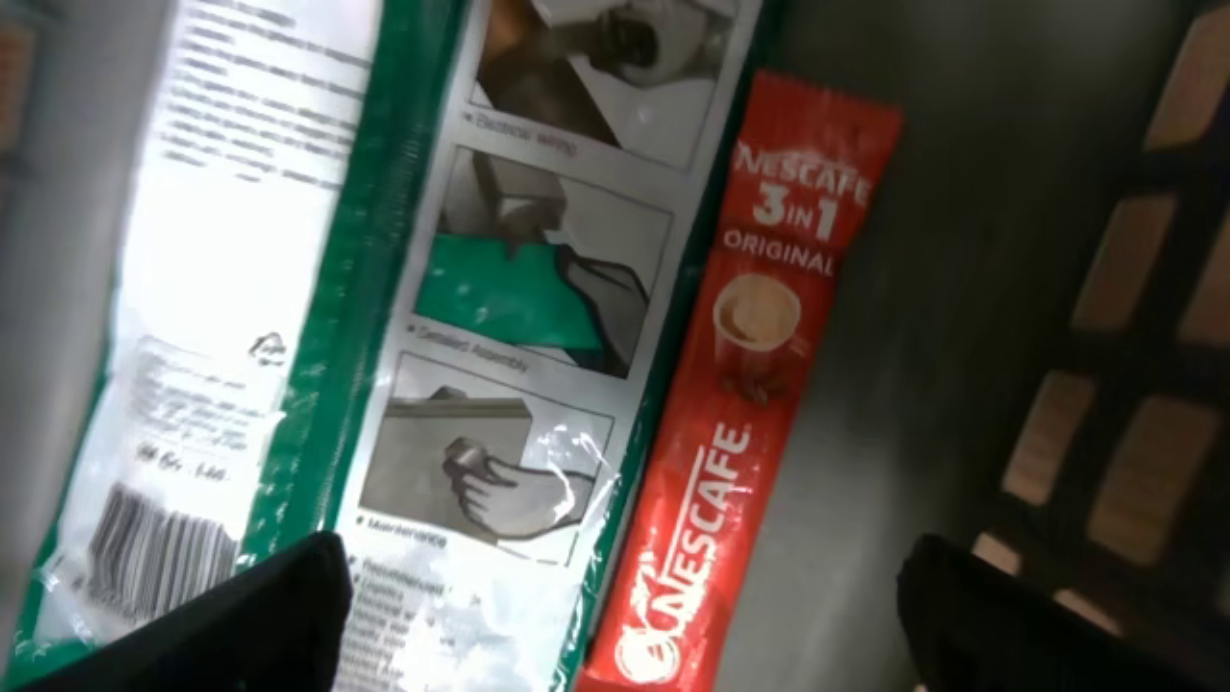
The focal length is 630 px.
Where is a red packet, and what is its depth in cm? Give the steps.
Location: (817, 137)
Edges: (673, 381), (792, 416)
Size in pixels = sqrt((792 - 673)**2 + (416 - 381)**2) = 124 px
True size ~ 2.9 cm
Depth = focal length * true size / size in pixels = 630 * 2.9 / 124 = 14.7 cm
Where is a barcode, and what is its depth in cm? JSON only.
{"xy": [164, 554], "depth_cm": 15.4}
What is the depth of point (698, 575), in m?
0.149
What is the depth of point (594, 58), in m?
0.143
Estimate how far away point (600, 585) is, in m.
0.156
